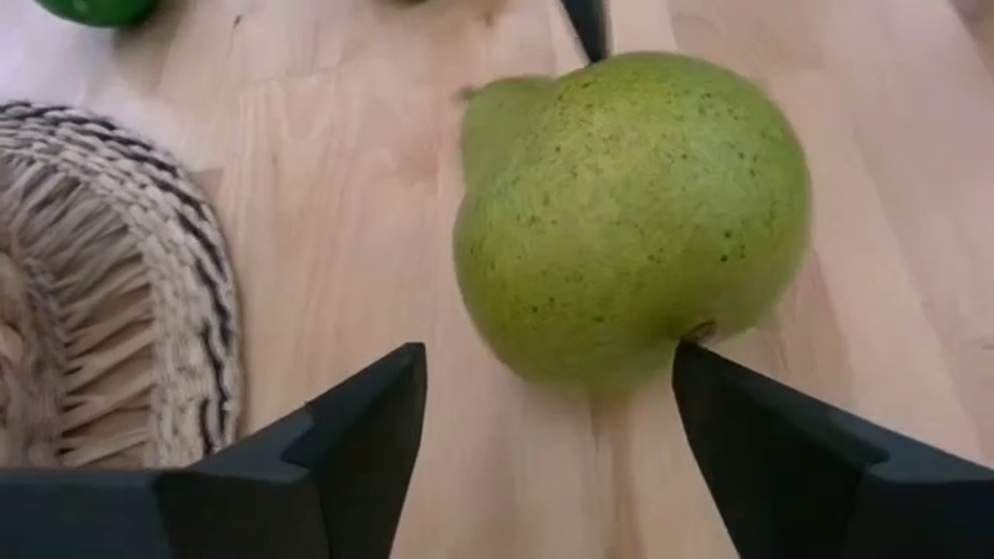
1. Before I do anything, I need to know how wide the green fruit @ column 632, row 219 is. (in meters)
about 0.076m
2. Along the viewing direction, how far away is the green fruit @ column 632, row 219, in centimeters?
about 9.4cm
